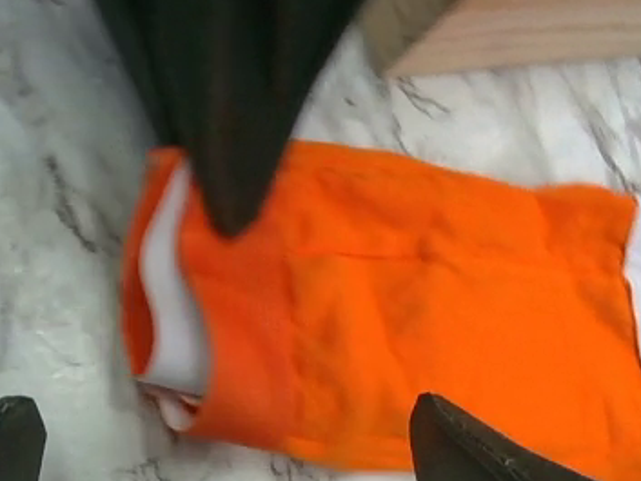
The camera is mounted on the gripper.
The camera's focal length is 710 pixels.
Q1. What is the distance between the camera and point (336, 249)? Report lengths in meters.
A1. 0.212 meters

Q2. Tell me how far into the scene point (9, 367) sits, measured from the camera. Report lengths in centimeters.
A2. 17.5 centimeters

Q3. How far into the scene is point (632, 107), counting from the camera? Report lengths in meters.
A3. 0.338 meters

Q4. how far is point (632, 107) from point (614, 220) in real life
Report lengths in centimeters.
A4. 10.4 centimeters

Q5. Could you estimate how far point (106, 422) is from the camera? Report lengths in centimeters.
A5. 18.1 centimeters

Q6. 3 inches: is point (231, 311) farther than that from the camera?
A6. yes

